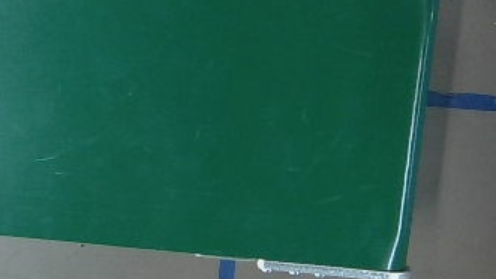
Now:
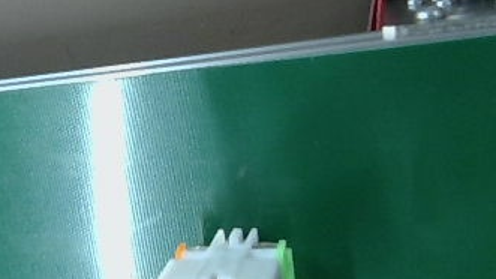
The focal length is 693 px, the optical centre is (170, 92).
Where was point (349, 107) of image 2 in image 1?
out of view
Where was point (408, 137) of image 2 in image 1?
[187, 17]
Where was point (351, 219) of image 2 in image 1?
[150, 57]
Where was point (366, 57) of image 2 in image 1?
out of view
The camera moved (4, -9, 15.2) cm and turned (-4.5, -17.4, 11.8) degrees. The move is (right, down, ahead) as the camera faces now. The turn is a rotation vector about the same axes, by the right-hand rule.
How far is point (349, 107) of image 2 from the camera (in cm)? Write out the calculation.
Same point in image 1: out of view, so can't triangulate
Estimated depth ~ 18.8 cm
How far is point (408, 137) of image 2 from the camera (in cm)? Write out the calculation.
Same point in image 1: (187, 17)
Lens distortion: small
With the camera's turn undone = (187, 17) rotated by (4.5, 17.4, -11.8) degrees = (383, -69)
Parallax in y = -69 - 137 = -206 px
Pixels from centre = -69 - 92 = -161 px
Depth = (focal length * move down - pixels from centre * move ahead) / parallax = (693 * (-9) - (-161) * 15.2) / (-206) = (-6237 - (-2447.2)) / (-206) = -3789.8 / (-206) = 18.4 cm
